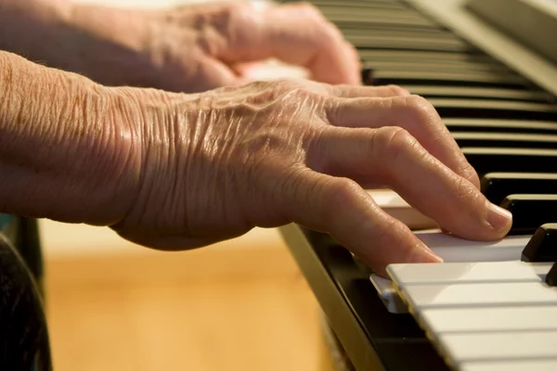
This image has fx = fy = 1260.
what depth is the white piano key located at x=461, y=272 at
(A) 436 mm
(B) 204 mm
(A) 436 mm
Distance from camera: which is greater, the spot at pixel x=138, y=158 or the black piano key located at x=440, y=80?
(A) the spot at pixel x=138, y=158
(B) the black piano key located at x=440, y=80
(B) the black piano key located at x=440, y=80
Which one is more distant from the lens: the spot at pixel x=362, y=152 or the spot at pixel x=269, y=16?
(A) the spot at pixel x=362, y=152
(B) the spot at pixel x=269, y=16
(B) the spot at pixel x=269, y=16
